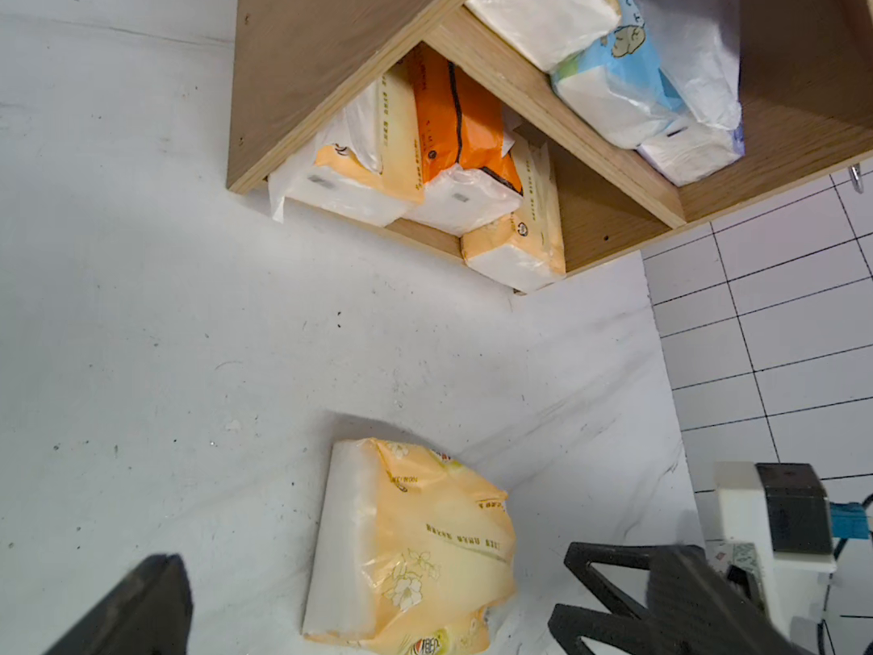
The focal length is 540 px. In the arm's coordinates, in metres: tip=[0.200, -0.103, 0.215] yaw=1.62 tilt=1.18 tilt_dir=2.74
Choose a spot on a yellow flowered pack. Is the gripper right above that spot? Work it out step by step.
Yellow flowered pack: pixel (417, 542)
Going straight down, the gripper lands at: (34, 580)
Error right in the image ≈ 0.162 m
Error up in the image ≈ 0.017 m
Image right, in the arm's axes = (cos(yaw), sin(yaw)) = (cos(1.62), sin(1.62)) = (-0.049, 0.999)
Image up, in the arm's axes = (-sin(yaw), cos(yaw)) = (-0.999, -0.049)
Move = error right × image right + error up × image up = 0.162 × (-0.049, 0.999) + 0.017 × (-0.999, -0.049) = (-0.025, 0.161) m
Target = tip + move = (0.200, -0.103) + (-0.025, 0.161) = (0.175, 0.058) m
Distance to move = √((-0.025)² + 0.161²) = 0.163 m
Lined up (within 0.02 m)? 0.163 ≥ 0.02, so no
